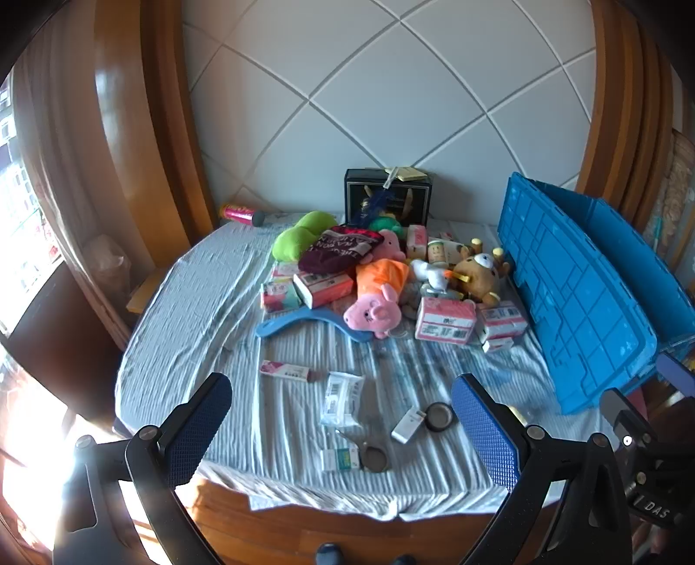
[INFO] point (x=373, y=281) depth: 470 millimeters
[INFO] point (x=374, y=488) camera range: 316 millimeters
[INFO] point (x=273, y=295) camera distance: 492 millimeters
[INFO] point (x=342, y=171) ↔ point (x=373, y=281) distance: 369 millimeters
[INFO] point (x=314, y=208) observed depth: 758 millimeters
[INFO] point (x=342, y=171) camera depth: 671 millimeters
[INFO] point (x=531, y=107) z distance from camera: 451 millimeters
[INFO] point (x=334, y=204) z distance from camera: 747 millimeters
